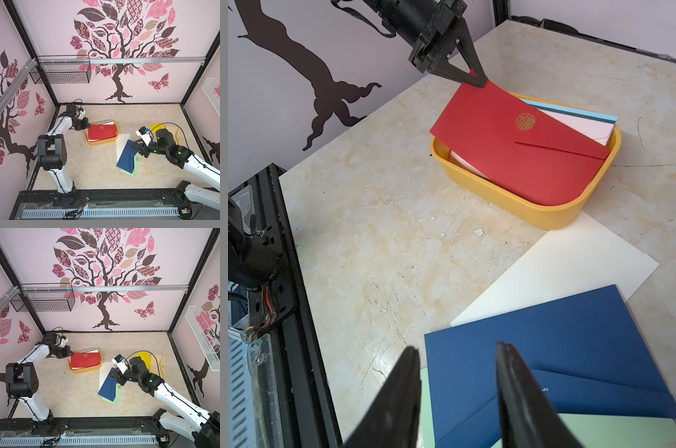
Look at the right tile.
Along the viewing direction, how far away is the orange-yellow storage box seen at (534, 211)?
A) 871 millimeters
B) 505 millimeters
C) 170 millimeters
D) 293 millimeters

D)

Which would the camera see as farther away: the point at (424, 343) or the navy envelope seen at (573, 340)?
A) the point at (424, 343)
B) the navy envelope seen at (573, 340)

A)

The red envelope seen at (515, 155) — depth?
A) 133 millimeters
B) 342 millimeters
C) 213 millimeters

B)

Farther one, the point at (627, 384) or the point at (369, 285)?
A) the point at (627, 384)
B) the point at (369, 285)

B)

